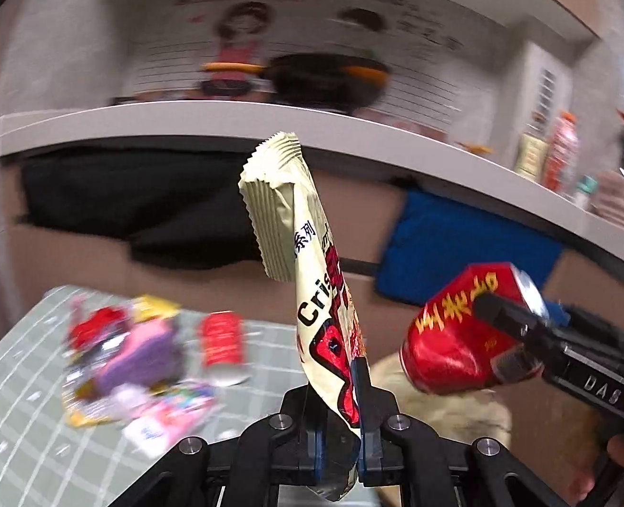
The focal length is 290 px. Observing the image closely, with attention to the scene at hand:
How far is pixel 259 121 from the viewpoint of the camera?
1.194 feet

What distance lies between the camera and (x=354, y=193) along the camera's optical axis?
0.422 meters

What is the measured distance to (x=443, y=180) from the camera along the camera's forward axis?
40.3 centimetres

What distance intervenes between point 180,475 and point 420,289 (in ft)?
1.527

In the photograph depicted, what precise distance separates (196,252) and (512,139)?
908 mm

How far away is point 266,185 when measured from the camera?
0.272 ft

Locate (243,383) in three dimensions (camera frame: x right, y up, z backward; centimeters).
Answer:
(-9.3, -16.7, -34.9)

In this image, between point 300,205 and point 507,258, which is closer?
point 300,205

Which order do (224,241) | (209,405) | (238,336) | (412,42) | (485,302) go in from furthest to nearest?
(412,42) → (224,241) → (238,336) → (209,405) → (485,302)

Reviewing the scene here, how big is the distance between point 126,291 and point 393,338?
522 millimetres

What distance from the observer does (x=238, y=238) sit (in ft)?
1.337

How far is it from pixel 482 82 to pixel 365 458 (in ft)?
3.826

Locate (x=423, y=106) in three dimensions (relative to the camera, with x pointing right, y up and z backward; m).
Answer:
(0.361, 0.511, -0.851)

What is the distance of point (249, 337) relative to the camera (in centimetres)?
43.8

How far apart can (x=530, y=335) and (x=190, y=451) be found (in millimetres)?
149

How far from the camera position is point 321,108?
0.616m

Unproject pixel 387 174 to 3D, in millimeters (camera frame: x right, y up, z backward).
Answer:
(110, 118, -413)

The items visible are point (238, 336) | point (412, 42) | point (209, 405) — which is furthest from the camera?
point (412, 42)

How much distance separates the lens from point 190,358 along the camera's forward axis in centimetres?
37.1

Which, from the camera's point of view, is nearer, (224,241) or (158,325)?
(158,325)

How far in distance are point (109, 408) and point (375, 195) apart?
0.458 m

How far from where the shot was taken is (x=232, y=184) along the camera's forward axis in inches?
16.07

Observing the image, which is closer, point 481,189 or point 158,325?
point 158,325
